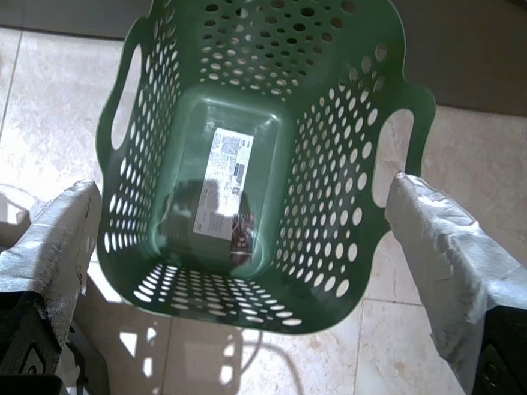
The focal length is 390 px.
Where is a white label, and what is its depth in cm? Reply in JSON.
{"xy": [226, 164], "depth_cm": 70.2}
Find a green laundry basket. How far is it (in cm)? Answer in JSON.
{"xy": [272, 79], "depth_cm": 63.0}
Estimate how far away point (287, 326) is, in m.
0.39
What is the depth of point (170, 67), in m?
0.55
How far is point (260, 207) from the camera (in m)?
0.71
